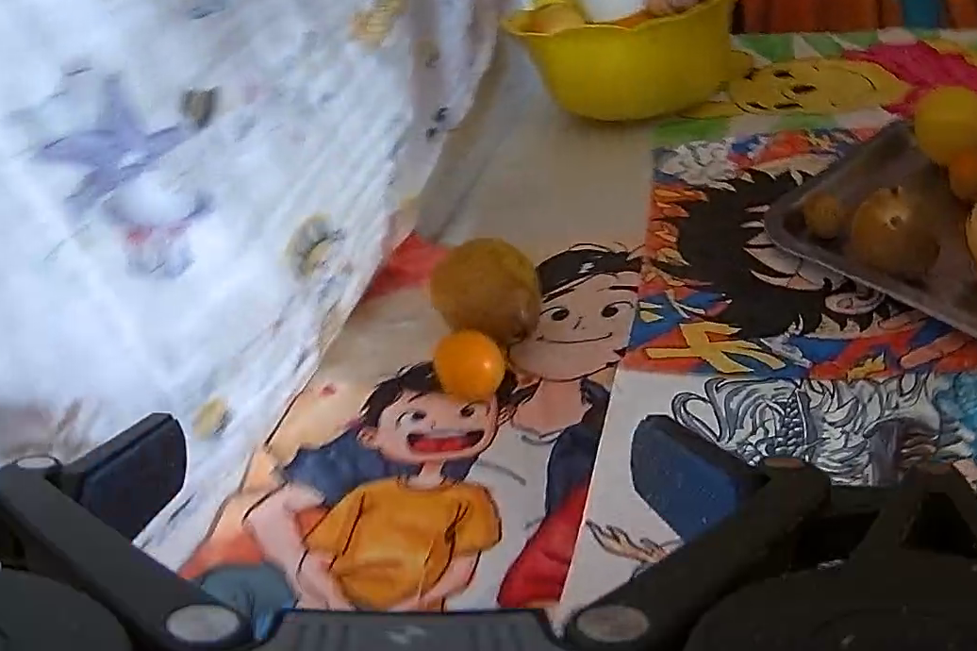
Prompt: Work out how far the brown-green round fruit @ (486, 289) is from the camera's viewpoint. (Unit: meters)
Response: 0.335m

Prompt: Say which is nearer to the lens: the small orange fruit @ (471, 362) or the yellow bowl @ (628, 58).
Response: the small orange fruit

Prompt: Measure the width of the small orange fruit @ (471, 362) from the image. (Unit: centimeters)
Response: 3.5cm

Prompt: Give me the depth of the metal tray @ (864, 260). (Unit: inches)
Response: 11.7in

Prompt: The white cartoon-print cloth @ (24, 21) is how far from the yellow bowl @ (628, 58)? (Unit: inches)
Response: 17.3in

